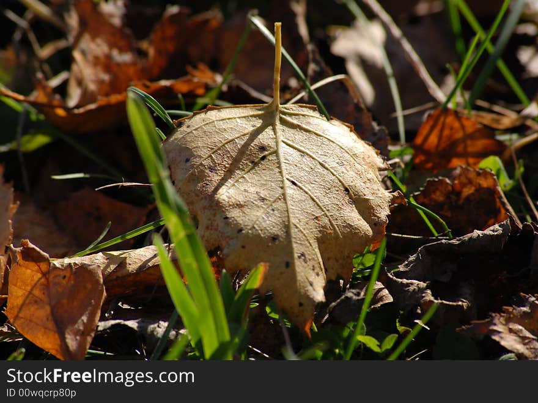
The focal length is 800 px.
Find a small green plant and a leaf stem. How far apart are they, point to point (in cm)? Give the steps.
Small green plant: at (195, 265), depth: about 16.0 cm
Leaf stem: at (277, 66), depth: about 21.1 cm
Gap in the image plane: about 5.1 cm
Depth gap = 21.1 - 16.0 = 5.1 cm
Straight-line distance = sqrt(gap in the image plane^2 + depth gap^2) = sqrt(5.1^2 + 5.1^2) = 7.2 cm
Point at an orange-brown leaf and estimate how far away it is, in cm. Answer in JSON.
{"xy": [54, 302], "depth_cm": 19.7}
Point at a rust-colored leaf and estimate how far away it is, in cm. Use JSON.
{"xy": [454, 204], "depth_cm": 22.5}
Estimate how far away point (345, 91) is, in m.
0.26
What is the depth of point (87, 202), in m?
0.26
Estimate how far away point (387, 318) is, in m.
0.20
